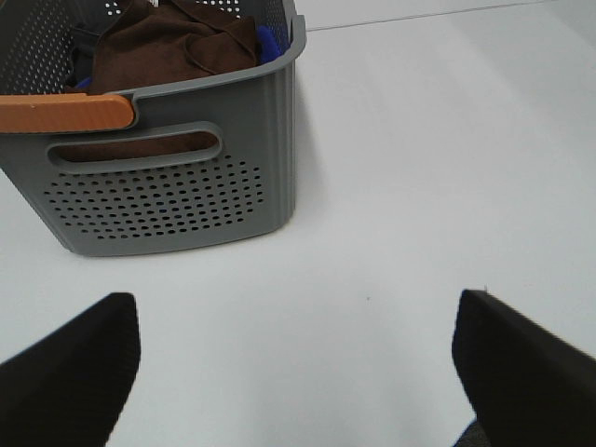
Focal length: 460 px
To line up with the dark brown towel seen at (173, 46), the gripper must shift left.
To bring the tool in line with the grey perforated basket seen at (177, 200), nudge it left.
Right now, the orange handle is 23.3 cm from the gripper tips.
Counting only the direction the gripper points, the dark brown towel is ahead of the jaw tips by 42.6 cm.
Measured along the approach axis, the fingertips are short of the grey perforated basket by 25.4 cm.
